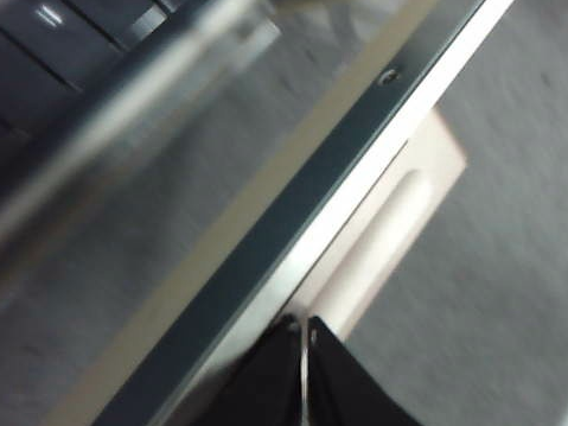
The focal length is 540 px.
Please estimate how far the spot at [350, 273] lies from the spot at [504, 62].
1: 13.4 cm
2: 25.3 cm
Answer: 2
What's the z-distance of the spot at [420, 56] from the camera?
1: 21.8 cm
2: 12.2 cm
3: 38.8 cm
4: 69.2 cm
Answer: 2
Work out how far the spot at [541, 273] is from the camera's viewpoint.
1: 18.8 cm
2: 32.2 cm
Answer: 2
Tell me how far into the scene the spot at [350, 273] sits, measured from the camera.
1: 15.5 cm
2: 34.1 cm
Answer: 1
Is the spot at [87, 253] farther from the camera than the spot at [504, 62]?
1: No
2: Yes
Answer: 1
